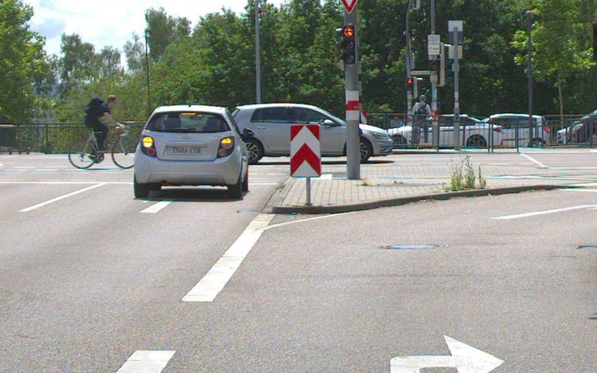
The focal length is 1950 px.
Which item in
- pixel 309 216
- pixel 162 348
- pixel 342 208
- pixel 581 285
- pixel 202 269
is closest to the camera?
pixel 162 348

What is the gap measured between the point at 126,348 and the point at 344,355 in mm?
1349

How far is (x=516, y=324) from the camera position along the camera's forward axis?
44.9 feet

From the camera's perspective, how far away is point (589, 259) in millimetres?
18752

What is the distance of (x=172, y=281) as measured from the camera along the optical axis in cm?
1681

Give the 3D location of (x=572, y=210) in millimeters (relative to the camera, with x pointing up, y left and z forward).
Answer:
(-341, -3855, 27430)

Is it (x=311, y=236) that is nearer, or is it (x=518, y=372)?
(x=518, y=372)

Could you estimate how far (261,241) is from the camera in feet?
70.7

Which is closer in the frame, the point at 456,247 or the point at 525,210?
the point at 456,247

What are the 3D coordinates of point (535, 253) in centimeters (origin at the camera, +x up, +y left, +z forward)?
(-67, -241, 1982)

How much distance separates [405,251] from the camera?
2010cm

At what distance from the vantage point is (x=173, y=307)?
47.7 feet

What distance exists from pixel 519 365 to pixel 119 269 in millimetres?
7281

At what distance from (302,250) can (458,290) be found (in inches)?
181

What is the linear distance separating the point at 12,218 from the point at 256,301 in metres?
10.5

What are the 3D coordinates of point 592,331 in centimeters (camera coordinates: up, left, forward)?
(-97, -197, 1307)

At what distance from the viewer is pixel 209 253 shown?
19717 millimetres

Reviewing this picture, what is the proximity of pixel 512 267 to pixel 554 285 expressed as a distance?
1815mm

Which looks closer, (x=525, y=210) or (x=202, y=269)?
(x=202, y=269)

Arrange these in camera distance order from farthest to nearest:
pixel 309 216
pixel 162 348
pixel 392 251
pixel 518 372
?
pixel 309 216 → pixel 392 251 → pixel 162 348 → pixel 518 372

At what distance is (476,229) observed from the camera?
2342 centimetres

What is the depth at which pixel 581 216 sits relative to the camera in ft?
86.0

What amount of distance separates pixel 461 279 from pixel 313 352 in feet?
17.1
